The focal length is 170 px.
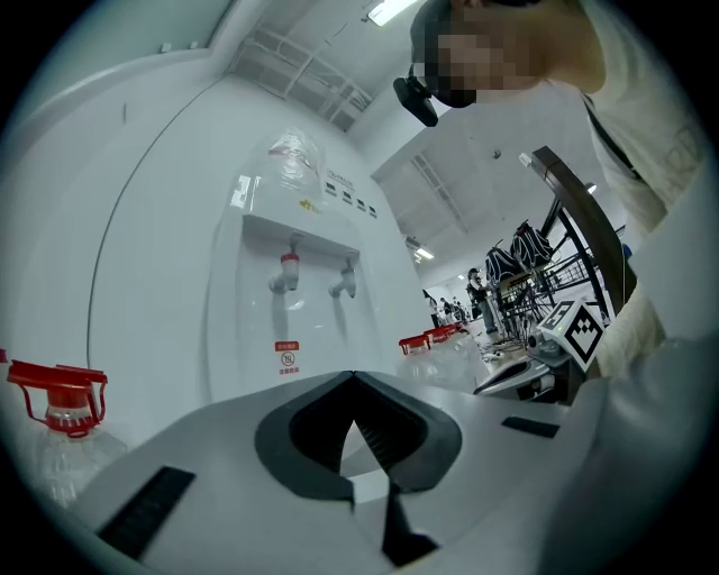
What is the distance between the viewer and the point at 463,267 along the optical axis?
18.534 ft

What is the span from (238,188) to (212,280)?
166mm

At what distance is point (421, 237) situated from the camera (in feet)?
17.07

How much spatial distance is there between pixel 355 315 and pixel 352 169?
1.61 metres

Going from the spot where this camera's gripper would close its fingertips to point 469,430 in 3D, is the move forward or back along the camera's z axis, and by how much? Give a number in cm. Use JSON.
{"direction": "back", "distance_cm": 7.0}

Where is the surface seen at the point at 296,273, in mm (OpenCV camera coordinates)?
(-84, -20, 216)

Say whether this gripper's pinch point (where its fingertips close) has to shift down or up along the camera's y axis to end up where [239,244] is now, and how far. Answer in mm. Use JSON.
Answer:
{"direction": "up", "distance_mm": 112}

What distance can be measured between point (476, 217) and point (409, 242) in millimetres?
2585

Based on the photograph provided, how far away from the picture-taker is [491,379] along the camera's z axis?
197mm

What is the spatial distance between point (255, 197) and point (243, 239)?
75mm

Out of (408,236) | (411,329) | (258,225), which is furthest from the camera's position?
(408,236)

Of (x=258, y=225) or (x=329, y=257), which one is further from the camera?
(x=329, y=257)

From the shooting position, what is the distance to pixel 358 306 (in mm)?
352

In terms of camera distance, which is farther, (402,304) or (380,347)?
(402,304)

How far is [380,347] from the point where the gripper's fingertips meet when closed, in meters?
0.22

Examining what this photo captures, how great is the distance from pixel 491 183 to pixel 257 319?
18.448 ft

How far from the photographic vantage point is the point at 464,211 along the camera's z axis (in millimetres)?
4379

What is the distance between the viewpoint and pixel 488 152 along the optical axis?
100.85 inches

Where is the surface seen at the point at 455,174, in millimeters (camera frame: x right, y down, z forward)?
(2206, -2633, 3157)

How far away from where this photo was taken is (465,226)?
5115 mm

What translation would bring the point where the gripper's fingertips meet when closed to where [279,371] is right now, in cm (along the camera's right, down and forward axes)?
(-11.3, 5.5, 8.6)

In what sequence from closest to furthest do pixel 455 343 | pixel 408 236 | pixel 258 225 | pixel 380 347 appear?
pixel 258 225 → pixel 380 347 → pixel 455 343 → pixel 408 236

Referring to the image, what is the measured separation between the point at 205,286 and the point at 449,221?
5.80 metres

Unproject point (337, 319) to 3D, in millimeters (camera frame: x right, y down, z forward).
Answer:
(-40, 56, 303)

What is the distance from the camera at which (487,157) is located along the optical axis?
2.70 metres

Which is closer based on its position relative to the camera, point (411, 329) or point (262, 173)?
point (262, 173)

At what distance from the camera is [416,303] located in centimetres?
117.9
